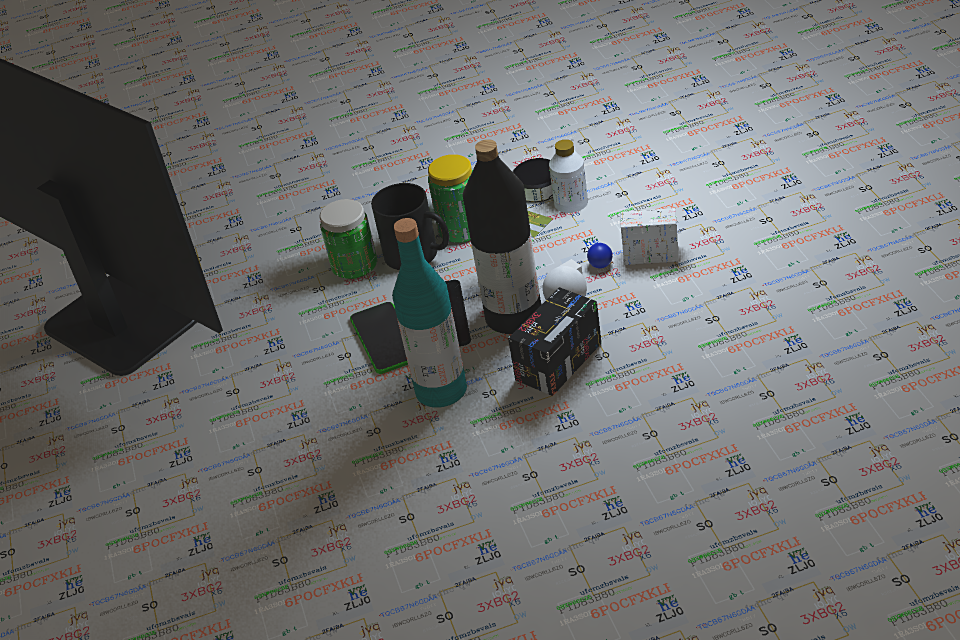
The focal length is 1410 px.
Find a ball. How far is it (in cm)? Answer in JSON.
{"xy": [599, 255], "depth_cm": 216.4}
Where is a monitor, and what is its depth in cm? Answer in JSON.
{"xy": [100, 220], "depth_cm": 205.2}
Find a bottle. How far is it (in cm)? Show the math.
Pixel: (426, 324)
Edge pixels: (397, 318), (450, 306)
Span in the image = √((450 - 397)² + (318 - 306)²) = 54 px
Physical span ≈ 7.5 cm
Depth = focal length · physical span / span in the image = 1410 · 7.5 / 54 = 195.8 cm
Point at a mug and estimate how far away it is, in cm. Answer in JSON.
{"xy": [401, 207], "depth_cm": 227.7}
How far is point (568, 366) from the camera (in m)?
2.003
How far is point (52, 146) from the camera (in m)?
2.009
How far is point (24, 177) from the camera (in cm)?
214.7
